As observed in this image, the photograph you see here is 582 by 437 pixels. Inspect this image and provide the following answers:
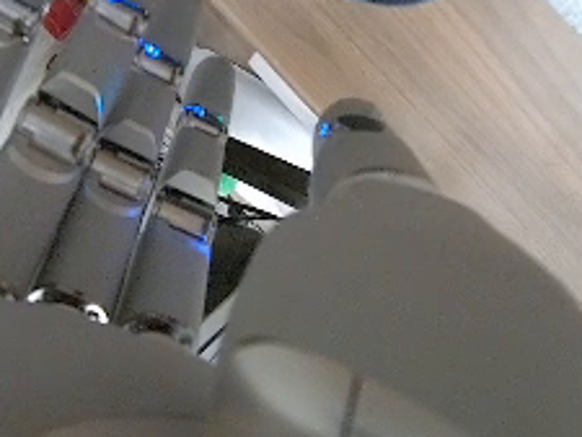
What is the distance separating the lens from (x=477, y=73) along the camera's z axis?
0.338 metres

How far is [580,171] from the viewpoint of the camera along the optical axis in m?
0.346

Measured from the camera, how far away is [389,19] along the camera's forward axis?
351 mm

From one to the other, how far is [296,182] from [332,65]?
0.692 feet

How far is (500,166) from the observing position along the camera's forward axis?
388mm

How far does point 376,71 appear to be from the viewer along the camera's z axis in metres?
0.398

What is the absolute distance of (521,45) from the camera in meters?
0.306

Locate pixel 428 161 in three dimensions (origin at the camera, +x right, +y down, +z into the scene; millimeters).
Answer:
(92, -39, 436)

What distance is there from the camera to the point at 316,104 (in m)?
0.482

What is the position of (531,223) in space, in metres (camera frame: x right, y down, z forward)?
(0.146, 0.001, 0.409)

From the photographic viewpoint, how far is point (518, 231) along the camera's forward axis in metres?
0.425

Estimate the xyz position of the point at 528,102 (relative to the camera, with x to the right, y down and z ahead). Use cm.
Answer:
(11.9, -5.8, 33.1)

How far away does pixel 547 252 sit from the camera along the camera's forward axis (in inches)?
16.64
